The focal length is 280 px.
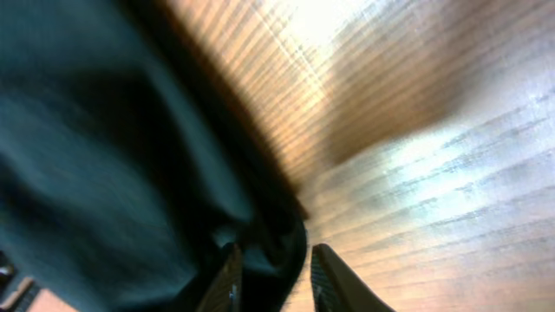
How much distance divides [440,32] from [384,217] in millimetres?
72

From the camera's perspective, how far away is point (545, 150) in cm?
7.7

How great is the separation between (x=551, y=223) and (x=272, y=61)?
103mm

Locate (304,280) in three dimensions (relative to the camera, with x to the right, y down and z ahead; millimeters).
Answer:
(18, 75, 167)

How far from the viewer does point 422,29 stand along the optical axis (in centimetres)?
7.2

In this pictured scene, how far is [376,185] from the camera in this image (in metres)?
0.107

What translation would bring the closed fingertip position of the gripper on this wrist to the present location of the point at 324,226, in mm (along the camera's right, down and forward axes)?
(24, -1, 38)

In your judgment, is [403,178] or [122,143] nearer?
[403,178]

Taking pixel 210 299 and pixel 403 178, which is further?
pixel 403 178

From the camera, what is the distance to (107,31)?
10.1 centimetres

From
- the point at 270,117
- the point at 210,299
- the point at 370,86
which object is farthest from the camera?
the point at 270,117

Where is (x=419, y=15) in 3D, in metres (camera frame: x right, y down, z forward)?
(0.036, -0.035, 0.070)

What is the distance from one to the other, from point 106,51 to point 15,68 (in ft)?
0.146

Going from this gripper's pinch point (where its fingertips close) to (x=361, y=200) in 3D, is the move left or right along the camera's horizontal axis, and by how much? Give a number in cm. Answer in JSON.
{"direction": "right", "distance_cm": 3.5}

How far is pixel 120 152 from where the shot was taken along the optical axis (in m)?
0.122

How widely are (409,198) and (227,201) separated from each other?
74 millimetres

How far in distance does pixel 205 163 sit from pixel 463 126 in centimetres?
9.4

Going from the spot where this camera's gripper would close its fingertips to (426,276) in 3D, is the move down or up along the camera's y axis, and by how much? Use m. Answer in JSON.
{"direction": "down", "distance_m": 0.020}

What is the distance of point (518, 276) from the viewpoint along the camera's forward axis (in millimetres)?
105

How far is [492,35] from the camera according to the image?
6.7 cm

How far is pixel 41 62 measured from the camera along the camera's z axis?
112 millimetres

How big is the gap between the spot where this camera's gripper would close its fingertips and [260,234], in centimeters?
3.6

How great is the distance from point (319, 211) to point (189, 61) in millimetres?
84

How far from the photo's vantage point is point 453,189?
9.4 cm

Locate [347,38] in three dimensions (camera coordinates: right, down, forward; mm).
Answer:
(21, -33, 80)

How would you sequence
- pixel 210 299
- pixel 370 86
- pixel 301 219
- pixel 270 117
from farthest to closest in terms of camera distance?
pixel 301 219 > pixel 270 117 > pixel 370 86 > pixel 210 299

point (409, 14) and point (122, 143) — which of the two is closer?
point (409, 14)
